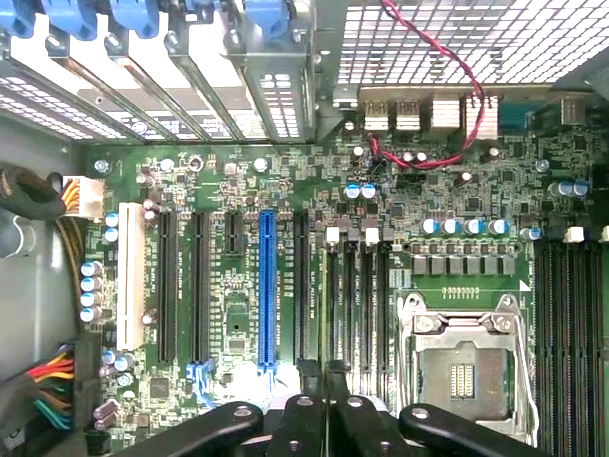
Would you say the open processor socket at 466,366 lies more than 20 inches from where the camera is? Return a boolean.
False
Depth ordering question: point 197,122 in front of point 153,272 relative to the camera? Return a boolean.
True
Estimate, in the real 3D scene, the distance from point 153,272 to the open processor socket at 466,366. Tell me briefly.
Estimated: 7.8 inches.
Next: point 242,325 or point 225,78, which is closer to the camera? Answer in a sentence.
Point 225,78 is closer.
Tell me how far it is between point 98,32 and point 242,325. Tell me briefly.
Approximately 6.5 inches.
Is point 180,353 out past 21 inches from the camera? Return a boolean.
False
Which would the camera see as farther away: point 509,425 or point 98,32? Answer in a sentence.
The more distant is point 509,425.
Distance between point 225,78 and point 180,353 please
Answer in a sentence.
My estimate is 6.5 inches.
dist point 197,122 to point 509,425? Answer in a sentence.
I'd say 9.7 inches.
